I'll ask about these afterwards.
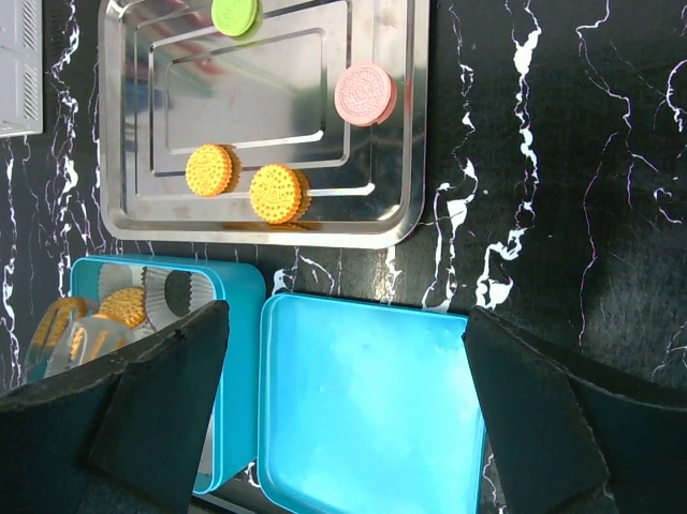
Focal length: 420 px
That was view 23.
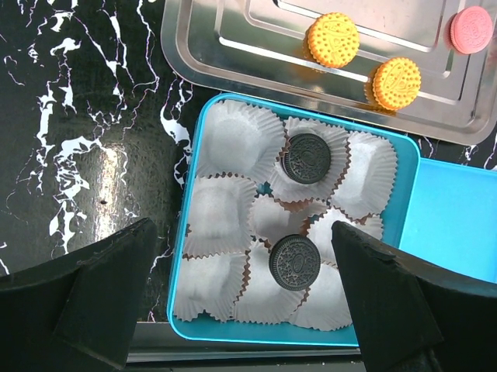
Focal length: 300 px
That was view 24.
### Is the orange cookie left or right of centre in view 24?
right

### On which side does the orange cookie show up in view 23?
left

